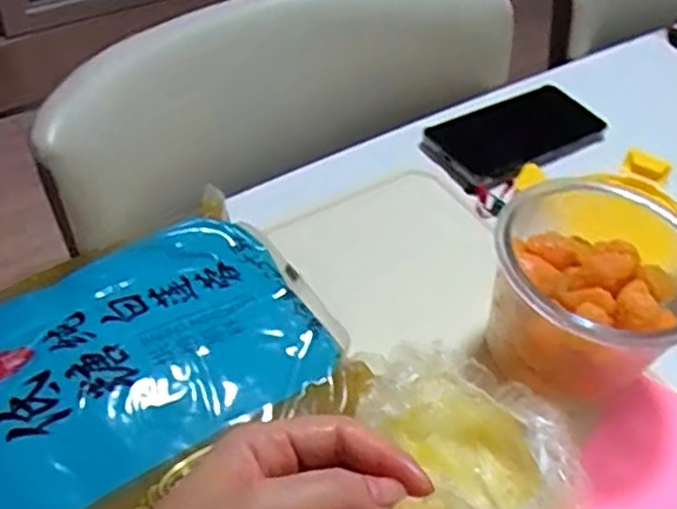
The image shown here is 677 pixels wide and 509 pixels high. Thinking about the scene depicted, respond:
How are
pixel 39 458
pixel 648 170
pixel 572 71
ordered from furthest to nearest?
pixel 572 71, pixel 648 170, pixel 39 458

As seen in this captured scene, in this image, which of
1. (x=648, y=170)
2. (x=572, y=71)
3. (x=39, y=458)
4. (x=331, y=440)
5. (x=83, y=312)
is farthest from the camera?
(x=572, y=71)

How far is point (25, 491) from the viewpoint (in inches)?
13.97

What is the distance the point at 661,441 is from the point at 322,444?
256 millimetres

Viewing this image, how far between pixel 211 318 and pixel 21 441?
11.9cm

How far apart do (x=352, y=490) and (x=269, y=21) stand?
480mm

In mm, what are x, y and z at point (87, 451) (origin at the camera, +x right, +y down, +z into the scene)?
(-125, 98, 367)

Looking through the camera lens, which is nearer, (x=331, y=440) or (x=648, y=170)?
(x=331, y=440)

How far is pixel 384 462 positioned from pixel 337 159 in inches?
14.47

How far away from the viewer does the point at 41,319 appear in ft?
1.379

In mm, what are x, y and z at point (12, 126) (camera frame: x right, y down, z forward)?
(-744, -291, 1677)

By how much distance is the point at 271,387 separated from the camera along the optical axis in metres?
0.411

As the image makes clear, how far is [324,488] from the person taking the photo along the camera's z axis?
27.9cm

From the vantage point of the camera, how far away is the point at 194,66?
65.3 cm

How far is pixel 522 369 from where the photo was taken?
0.475 meters

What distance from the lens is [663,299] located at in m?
0.441

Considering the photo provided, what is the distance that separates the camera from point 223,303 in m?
0.444

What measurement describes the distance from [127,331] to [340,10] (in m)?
0.394

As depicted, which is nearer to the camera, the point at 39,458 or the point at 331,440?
the point at 331,440

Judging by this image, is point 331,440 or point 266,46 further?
point 266,46

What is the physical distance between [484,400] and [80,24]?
1.962 metres

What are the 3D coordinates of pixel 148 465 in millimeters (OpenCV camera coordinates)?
(-94, 105, 368)

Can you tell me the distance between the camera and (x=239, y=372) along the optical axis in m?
0.419
